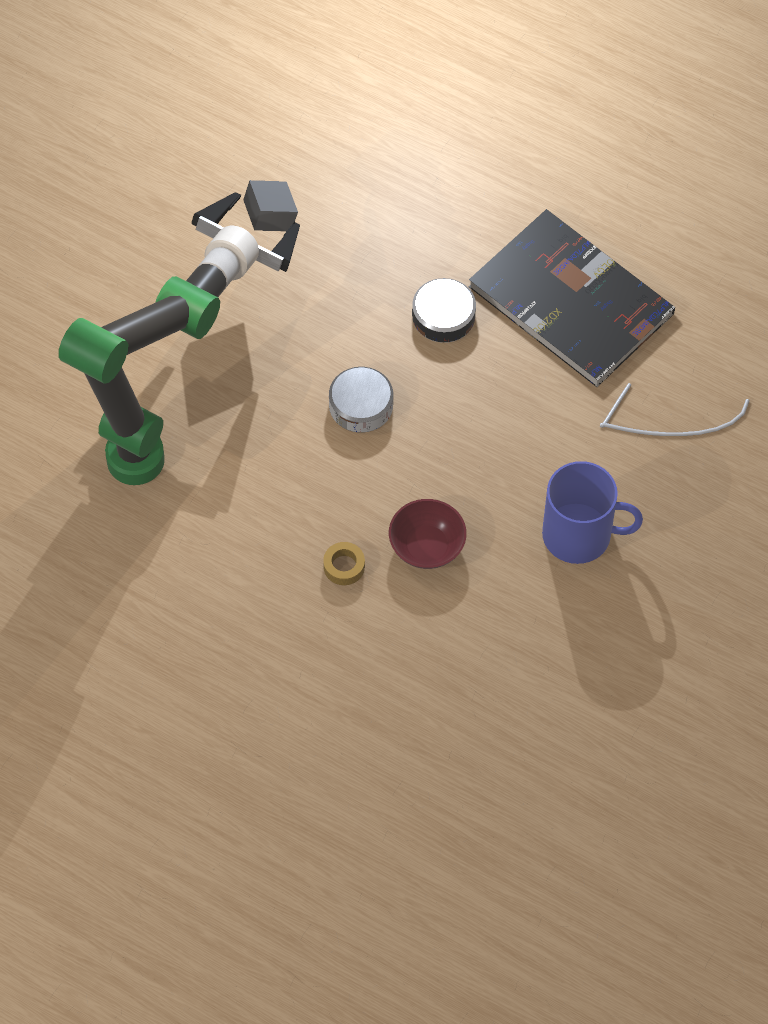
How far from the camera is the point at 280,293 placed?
3.854 m

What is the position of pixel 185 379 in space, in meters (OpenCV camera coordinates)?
(-0.264, -0.176, 3.789)

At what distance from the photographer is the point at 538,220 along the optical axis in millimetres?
3890

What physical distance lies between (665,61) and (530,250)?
1.278 ft

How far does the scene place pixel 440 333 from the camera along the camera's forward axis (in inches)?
149.38

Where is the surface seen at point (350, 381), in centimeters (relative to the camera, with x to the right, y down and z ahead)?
(-4.4, -17.2, 374.8)

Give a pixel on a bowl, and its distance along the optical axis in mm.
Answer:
(427,533), 3677 mm

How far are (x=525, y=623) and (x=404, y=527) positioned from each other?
203 millimetres

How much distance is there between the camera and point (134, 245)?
388.9 centimetres

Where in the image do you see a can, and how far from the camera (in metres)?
(444,310), 3.801 metres

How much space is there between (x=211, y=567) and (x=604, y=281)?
67.1 cm

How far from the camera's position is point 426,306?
3.804 metres

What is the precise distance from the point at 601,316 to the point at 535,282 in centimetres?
10.2

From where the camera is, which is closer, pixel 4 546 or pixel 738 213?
pixel 4 546

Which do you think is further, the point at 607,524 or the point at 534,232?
the point at 534,232

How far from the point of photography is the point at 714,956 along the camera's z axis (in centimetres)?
341.2

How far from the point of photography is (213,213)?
3.676 meters

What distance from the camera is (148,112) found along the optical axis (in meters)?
3.995
